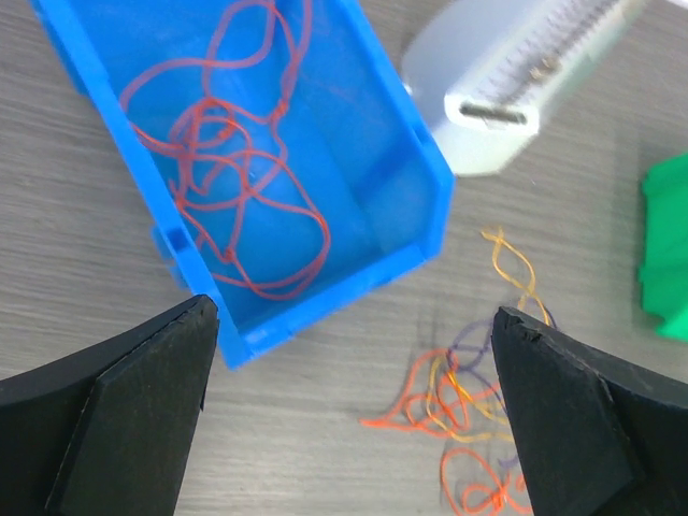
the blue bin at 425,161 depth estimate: 256 mm
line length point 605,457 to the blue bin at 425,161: 199 mm
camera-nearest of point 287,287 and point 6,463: point 6,463
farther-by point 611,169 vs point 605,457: 361 mm
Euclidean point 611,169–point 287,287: 337 mm
